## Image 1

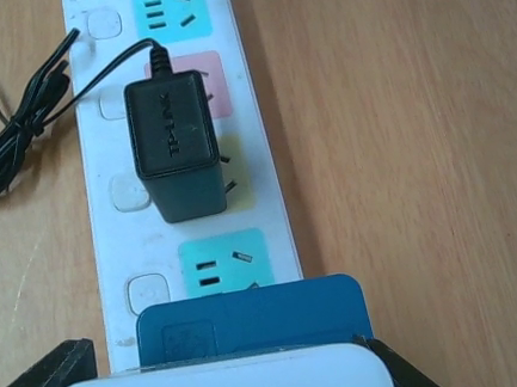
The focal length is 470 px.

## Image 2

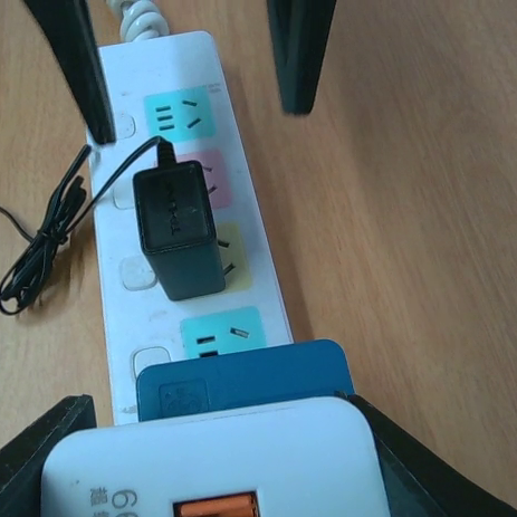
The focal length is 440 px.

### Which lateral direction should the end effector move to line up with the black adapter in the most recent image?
Left

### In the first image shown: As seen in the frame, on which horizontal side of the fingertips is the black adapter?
Left

